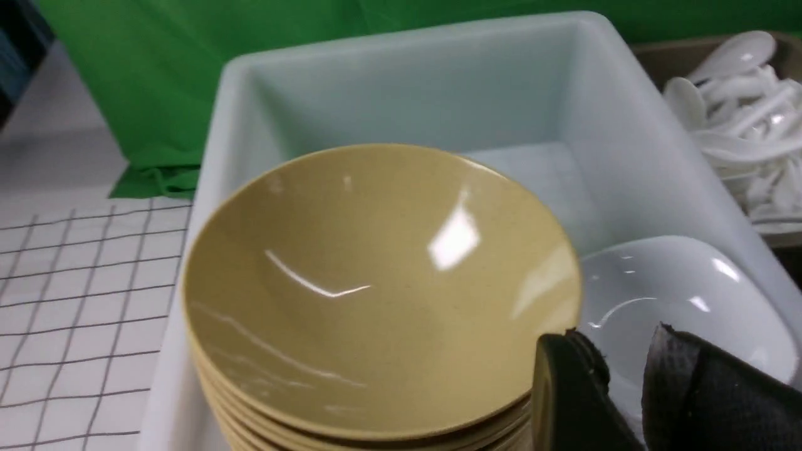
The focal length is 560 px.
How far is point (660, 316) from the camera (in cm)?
35.8
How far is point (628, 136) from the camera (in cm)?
50.9
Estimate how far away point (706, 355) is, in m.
0.100
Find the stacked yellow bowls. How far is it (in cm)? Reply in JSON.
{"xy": [375, 281], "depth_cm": 40.1}
